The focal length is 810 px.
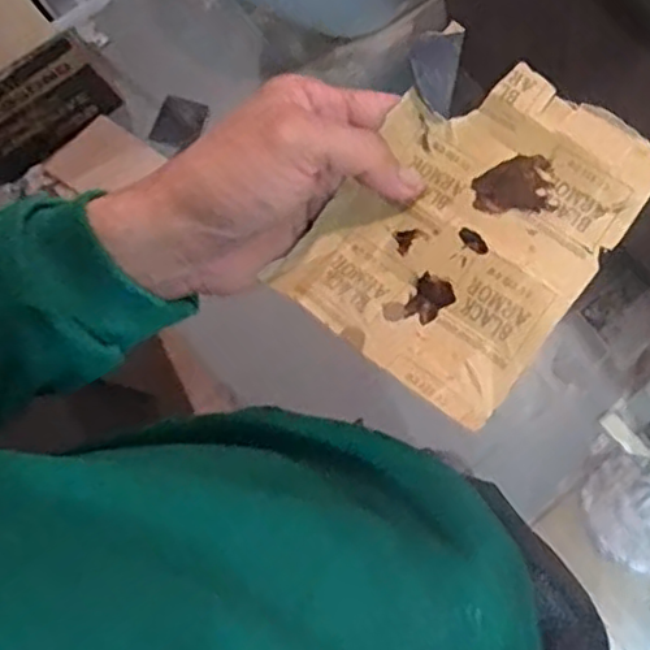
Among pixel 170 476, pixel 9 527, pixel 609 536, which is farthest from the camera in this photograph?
pixel 609 536

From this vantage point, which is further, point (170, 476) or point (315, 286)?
point (170, 476)

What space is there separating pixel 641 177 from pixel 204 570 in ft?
0.76

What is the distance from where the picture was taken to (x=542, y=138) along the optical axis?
1.080 ft

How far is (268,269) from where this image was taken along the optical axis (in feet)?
1.19

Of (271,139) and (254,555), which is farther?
(254,555)

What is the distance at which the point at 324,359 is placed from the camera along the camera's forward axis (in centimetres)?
142.2

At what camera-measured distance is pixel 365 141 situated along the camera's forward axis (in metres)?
0.33

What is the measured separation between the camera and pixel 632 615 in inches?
49.97

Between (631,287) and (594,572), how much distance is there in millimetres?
491

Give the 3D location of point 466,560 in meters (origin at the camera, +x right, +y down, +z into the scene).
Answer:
(0.080, 0.128, 0.452)

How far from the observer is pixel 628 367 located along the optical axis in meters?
1.38

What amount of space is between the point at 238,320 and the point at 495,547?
0.93 m

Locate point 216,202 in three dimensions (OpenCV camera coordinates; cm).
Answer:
(-3.8, -4.7, 31.8)

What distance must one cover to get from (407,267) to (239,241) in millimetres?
69

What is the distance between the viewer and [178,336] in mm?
1346

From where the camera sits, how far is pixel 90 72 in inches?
59.51

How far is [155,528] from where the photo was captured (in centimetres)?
34.3

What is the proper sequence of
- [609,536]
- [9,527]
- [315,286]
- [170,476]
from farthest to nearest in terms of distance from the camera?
[609,536] → [170,476] → [315,286] → [9,527]

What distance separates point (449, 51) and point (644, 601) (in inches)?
46.36

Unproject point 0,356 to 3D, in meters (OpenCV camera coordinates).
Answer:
(-0.128, 0.011, 0.371)

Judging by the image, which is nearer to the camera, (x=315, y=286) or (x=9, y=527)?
(x=9, y=527)

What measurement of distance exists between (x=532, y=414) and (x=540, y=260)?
1141 mm
